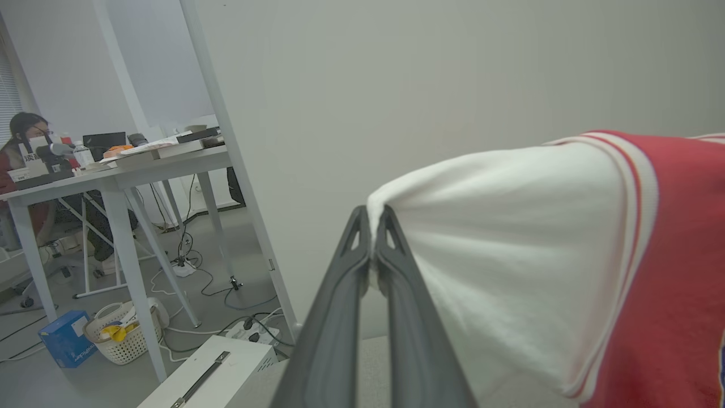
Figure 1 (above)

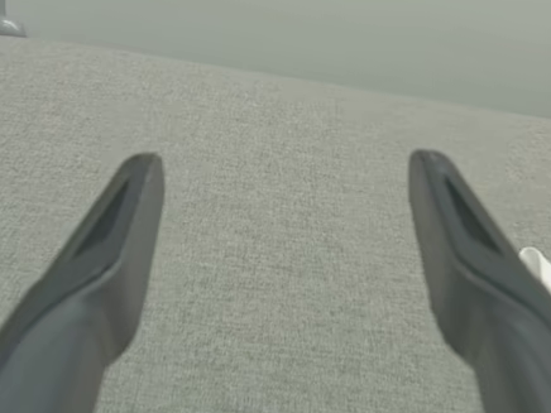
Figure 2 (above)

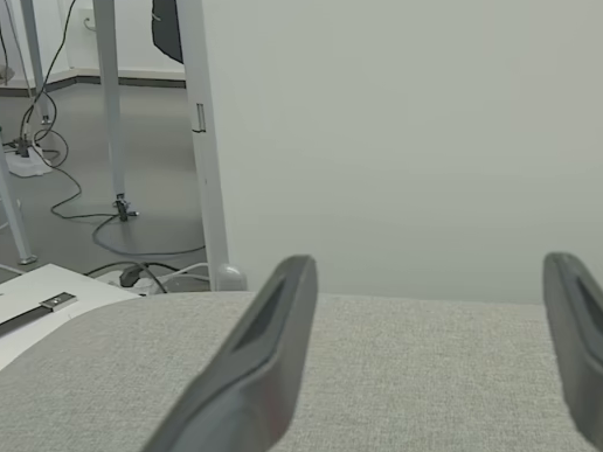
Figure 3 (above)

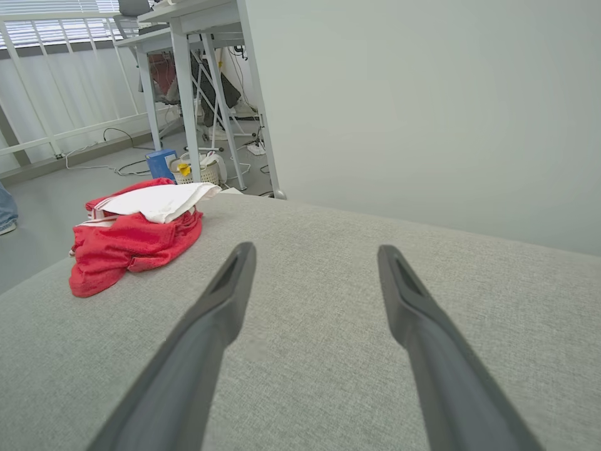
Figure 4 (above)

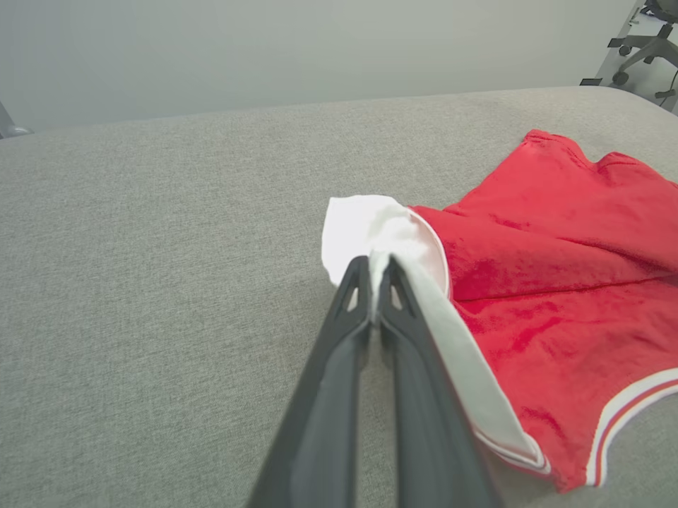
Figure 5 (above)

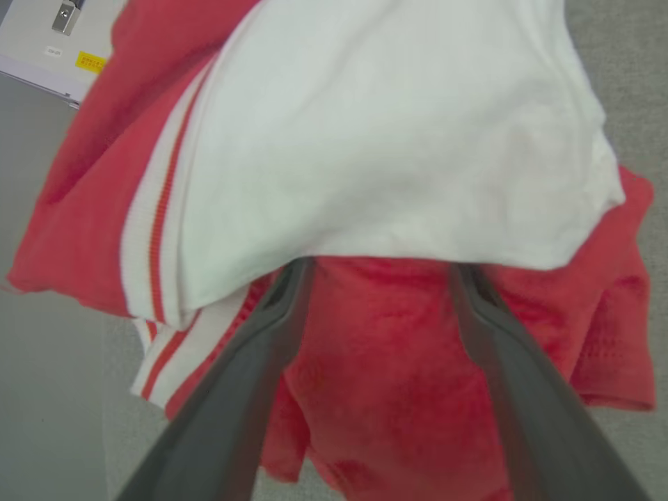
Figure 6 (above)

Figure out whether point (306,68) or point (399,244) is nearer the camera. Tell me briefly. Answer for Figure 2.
Closer: point (399,244)
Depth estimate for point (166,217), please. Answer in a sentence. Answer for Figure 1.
It's about 192.5 centimeters away.
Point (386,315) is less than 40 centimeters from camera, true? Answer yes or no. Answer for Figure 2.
Yes
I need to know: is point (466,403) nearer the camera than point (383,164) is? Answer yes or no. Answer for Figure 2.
Yes
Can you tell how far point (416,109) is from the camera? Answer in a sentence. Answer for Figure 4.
The camera is 51.0 centimeters from point (416,109).
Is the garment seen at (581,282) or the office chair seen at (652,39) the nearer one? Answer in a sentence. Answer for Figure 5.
The garment is closer.
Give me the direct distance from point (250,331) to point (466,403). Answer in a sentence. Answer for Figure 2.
That's roughly 8.0 centimeters.
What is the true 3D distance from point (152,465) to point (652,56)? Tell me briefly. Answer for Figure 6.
Around 18.1 centimeters, point to point.
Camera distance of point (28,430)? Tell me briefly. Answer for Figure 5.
17.0 centimeters, roughly.
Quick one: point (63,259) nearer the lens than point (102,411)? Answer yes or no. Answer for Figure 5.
No
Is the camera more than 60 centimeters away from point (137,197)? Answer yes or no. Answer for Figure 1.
Yes
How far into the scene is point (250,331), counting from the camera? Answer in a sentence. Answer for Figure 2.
It's roughly 23.3 centimeters from the lens.
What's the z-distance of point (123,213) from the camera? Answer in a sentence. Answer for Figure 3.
Its depth is about 139.8 centimeters.
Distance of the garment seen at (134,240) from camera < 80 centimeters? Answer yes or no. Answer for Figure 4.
Yes
